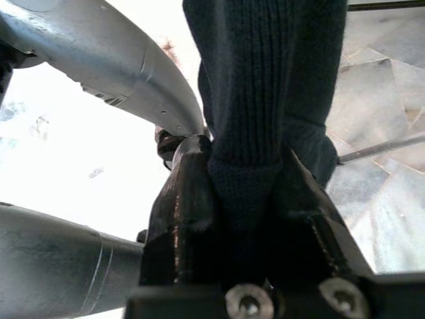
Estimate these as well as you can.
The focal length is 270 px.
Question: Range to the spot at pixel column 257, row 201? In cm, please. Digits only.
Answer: 6.0

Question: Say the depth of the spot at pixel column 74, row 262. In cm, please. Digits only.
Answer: 22.3

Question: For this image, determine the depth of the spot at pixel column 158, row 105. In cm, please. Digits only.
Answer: 34.6

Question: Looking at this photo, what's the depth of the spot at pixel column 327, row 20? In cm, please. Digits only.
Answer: 7.6

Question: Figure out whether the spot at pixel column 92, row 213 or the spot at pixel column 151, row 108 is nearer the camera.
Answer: spot at pixel column 151, row 108

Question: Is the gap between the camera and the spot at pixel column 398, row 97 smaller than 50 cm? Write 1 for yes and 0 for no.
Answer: 0

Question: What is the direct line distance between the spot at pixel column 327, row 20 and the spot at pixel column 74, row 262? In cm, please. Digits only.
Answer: 24.6

